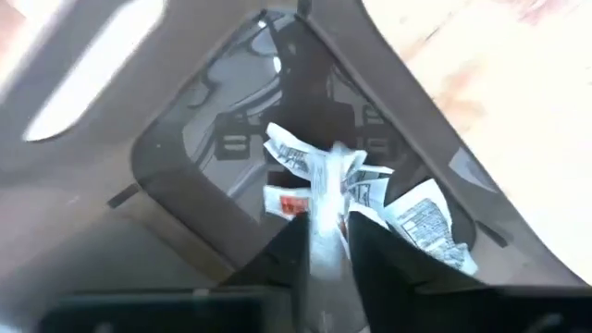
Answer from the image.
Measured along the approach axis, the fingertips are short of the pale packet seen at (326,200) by 1.7 centimeters.
